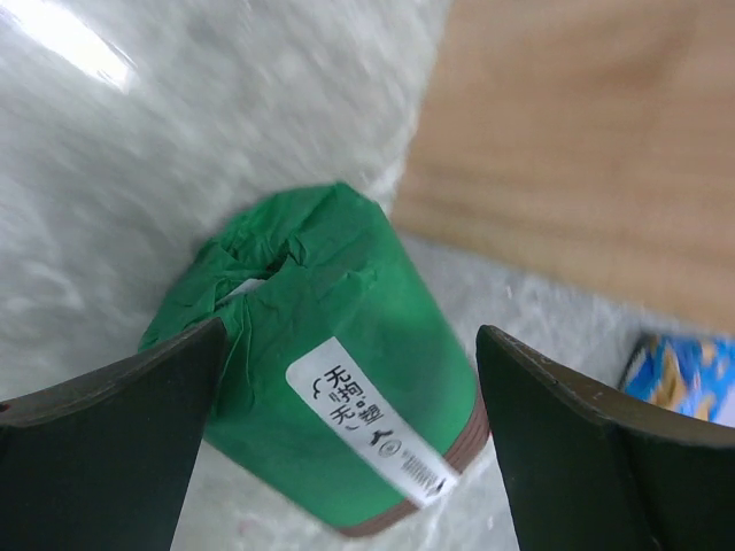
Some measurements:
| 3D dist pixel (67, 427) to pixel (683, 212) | 17.4 cm |
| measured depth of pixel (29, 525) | 6.7 cm |
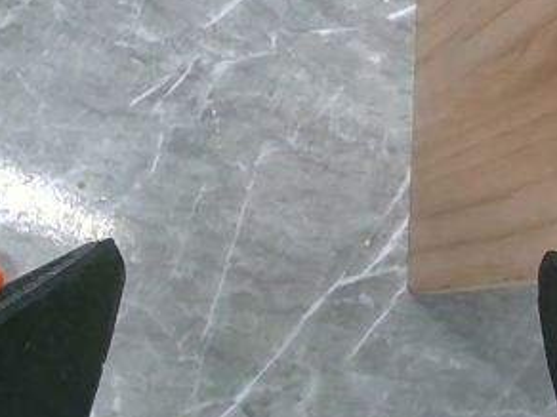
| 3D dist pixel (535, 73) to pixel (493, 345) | 16.4 cm |
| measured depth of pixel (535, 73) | 29.7 cm |
